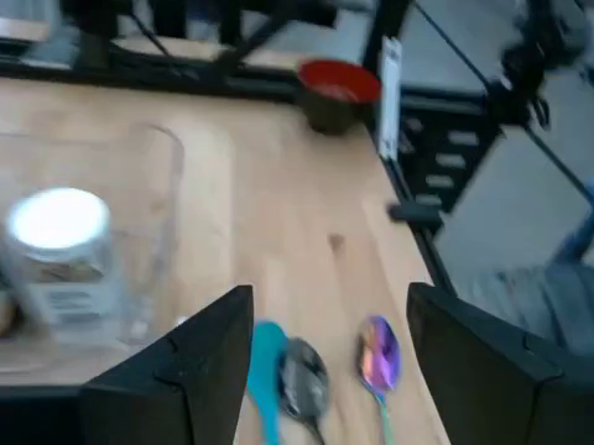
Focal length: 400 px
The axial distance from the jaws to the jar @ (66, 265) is 0.095 m.
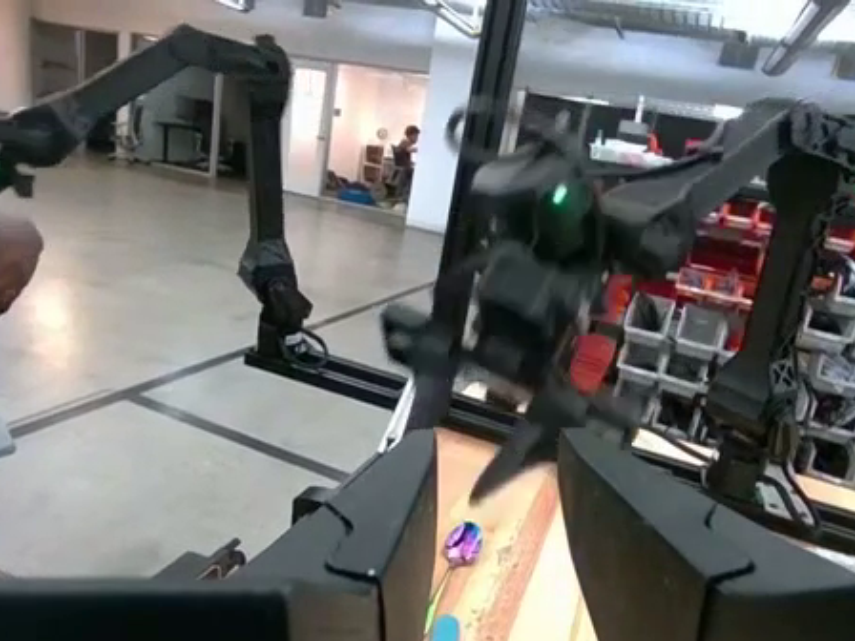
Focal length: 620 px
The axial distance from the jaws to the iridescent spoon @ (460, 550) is 0.335 m.
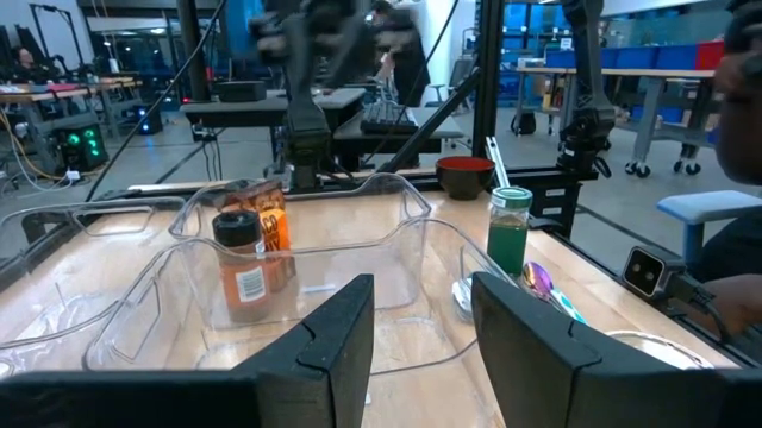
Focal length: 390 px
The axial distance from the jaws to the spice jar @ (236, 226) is 0.239 m.
